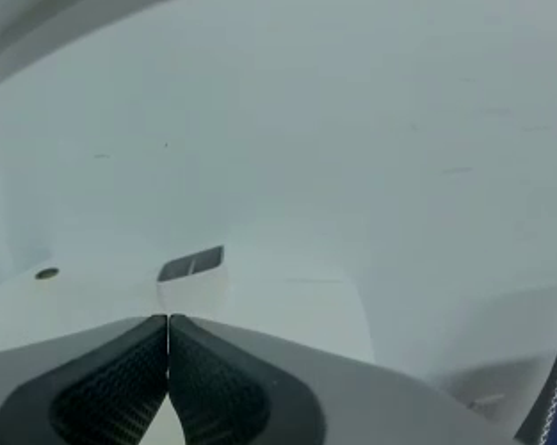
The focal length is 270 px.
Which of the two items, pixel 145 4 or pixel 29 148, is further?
pixel 29 148

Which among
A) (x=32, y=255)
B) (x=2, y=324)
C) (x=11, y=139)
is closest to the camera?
(x=2, y=324)

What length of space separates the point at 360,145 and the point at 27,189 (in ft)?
2.715

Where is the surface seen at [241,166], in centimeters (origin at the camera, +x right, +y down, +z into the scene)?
(-6.2, -9.7, 46.2)

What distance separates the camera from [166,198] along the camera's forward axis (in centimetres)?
49.6

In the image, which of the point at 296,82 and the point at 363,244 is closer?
the point at 296,82

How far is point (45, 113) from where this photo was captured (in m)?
0.446

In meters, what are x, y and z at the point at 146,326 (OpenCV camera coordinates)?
(-0.047, 0.042, 0.092)

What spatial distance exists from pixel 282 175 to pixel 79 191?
1.550 ft

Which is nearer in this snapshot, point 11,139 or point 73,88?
point 73,88

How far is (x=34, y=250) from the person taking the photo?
601 mm

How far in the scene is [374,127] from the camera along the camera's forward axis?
42.5cm

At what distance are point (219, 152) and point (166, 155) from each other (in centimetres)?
10.8

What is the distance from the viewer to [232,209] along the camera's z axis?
0.491 m

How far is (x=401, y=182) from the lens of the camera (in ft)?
1.483

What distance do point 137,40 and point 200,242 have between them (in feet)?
1.381

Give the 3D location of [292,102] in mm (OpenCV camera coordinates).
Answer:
(31, -189, 420)

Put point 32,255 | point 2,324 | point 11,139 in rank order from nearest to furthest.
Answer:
point 2,324 < point 11,139 < point 32,255

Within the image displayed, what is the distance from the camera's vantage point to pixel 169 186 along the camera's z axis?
48.6 centimetres

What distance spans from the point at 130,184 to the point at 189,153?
0.504 feet

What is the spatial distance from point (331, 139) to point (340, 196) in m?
0.094

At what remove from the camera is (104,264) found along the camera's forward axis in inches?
22.57

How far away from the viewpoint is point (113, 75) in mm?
412
